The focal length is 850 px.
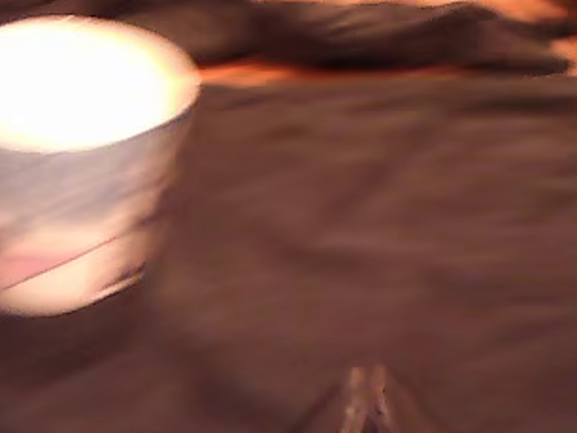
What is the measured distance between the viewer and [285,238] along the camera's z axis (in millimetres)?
370

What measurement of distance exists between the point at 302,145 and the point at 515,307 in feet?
0.447

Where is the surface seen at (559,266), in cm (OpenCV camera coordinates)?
(12.4, 2.3, 38.6)

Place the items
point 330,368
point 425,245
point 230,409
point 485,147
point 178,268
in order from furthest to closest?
point 485,147, point 425,245, point 178,268, point 330,368, point 230,409

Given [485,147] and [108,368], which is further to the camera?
[485,147]

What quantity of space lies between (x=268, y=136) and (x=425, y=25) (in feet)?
0.514

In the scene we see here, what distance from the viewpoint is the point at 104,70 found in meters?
0.347

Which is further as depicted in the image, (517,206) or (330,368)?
(517,206)

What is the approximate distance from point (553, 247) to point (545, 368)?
0.260 feet

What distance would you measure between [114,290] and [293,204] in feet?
0.321

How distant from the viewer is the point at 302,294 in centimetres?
34.3

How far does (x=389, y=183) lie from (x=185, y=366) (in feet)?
0.511

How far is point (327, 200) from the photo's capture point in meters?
0.396

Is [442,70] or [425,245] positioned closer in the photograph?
[425,245]

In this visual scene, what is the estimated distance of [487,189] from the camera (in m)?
0.427

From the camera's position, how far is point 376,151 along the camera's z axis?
1.430 ft

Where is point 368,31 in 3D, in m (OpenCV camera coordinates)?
(0.048, -0.111, 0.504)

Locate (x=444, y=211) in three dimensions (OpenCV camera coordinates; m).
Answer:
(0.075, -0.002, 0.404)

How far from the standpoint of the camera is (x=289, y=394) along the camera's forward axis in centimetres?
30.3

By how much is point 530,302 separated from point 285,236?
4.33 inches

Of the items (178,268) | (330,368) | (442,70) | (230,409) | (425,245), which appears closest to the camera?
(230,409)

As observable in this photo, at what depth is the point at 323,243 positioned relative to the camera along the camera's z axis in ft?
1.214

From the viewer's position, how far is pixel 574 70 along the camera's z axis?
1.780 feet
